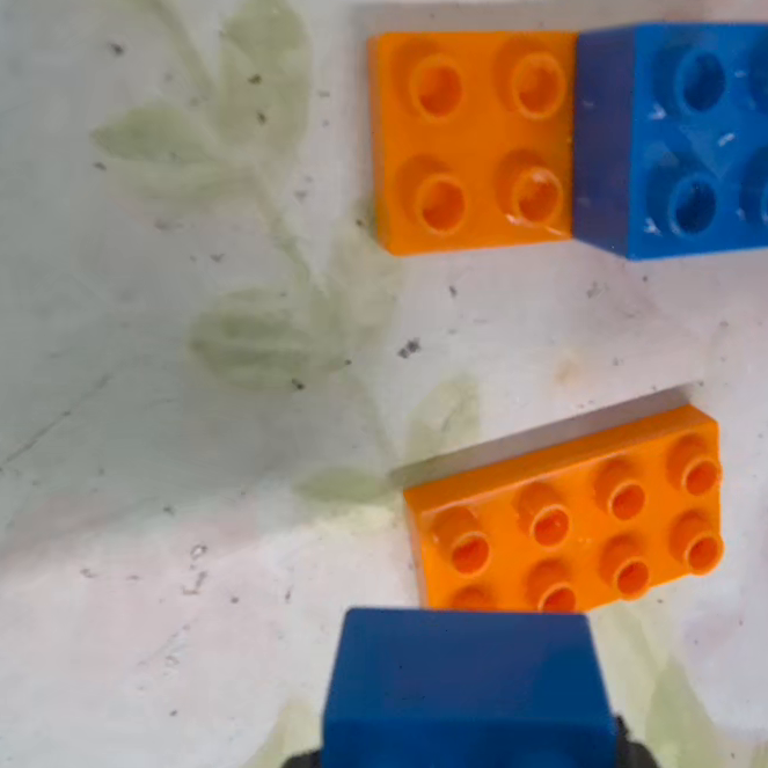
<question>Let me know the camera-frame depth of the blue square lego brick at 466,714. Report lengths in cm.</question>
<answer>8.3 centimeters.</answer>
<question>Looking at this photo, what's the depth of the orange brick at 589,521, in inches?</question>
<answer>6.0 inches.</answer>
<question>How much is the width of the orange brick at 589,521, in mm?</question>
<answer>33 millimeters.</answer>
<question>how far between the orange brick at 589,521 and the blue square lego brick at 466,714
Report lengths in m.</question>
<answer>0.074 meters.</answer>
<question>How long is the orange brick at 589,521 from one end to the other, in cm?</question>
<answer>6.1 centimeters.</answer>
